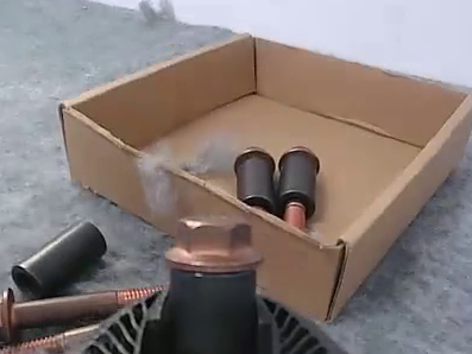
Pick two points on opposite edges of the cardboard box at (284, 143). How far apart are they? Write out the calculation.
Actual span: about 15.0 cm
Endpoints: (153, 66), (411, 219)
Span in pixels = sqrt((411 - 153)^2 + (219 - 66)^2) = 300 px
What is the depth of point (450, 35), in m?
0.38
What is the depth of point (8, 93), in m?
0.34
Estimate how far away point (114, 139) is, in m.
0.22
